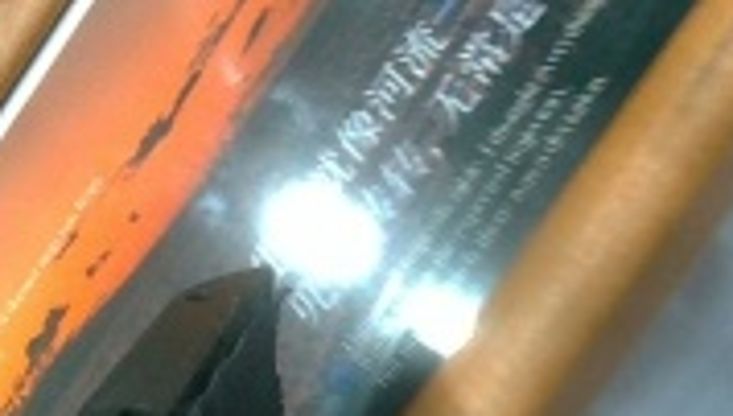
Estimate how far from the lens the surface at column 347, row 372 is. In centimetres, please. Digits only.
10.3
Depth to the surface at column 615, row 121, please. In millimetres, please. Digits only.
103
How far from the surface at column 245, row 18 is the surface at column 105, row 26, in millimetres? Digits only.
27
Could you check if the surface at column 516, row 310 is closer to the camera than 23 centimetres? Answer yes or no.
yes
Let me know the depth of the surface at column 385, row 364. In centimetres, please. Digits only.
10.7
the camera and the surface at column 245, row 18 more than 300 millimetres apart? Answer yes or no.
no
